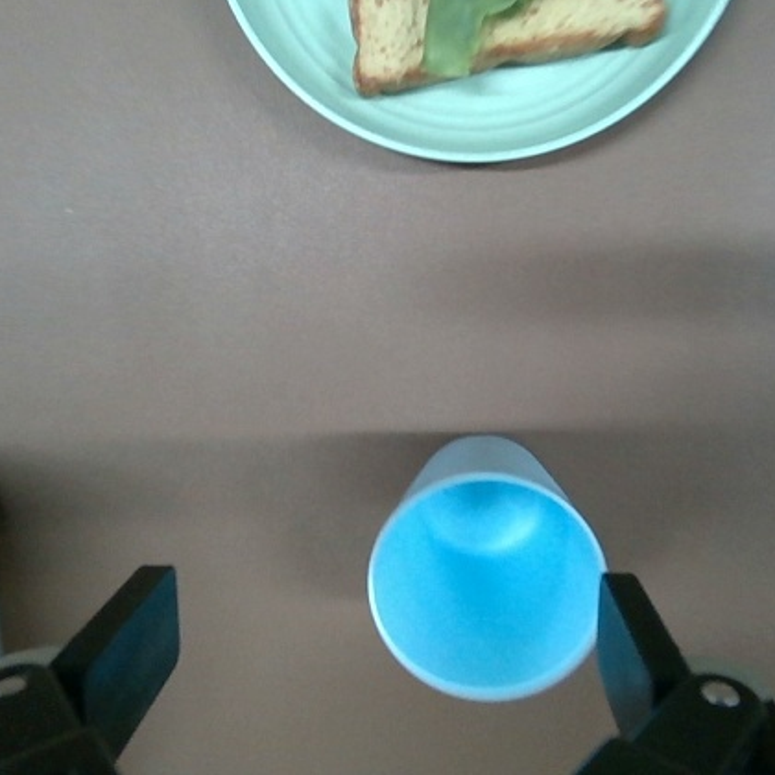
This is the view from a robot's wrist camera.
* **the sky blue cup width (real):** 8.0 cm
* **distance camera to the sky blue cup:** 30.7 cm
